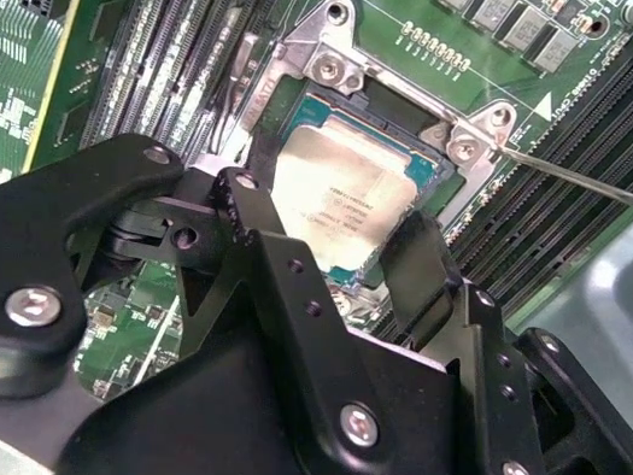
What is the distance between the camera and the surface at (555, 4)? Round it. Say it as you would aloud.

twelve centimetres

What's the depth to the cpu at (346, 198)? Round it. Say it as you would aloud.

fifteen centimetres

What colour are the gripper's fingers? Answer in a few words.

Mostly black

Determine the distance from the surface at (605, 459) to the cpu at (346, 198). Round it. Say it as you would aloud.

nine centimetres

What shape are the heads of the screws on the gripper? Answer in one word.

Round

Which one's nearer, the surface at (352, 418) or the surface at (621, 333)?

the surface at (352, 418)

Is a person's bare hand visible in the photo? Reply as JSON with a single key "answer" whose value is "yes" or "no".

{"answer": "no"}

